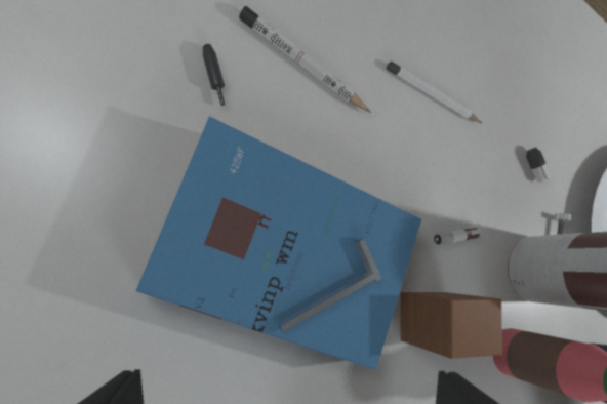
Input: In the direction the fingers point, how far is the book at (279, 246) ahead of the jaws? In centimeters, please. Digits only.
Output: 14.5
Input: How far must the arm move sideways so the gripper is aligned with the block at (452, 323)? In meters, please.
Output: right 0.117
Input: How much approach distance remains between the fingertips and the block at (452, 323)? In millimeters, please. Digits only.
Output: 142
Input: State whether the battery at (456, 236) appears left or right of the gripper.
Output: right
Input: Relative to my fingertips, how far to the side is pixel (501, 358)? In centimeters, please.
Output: right 19.8
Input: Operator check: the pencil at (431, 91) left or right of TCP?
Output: right
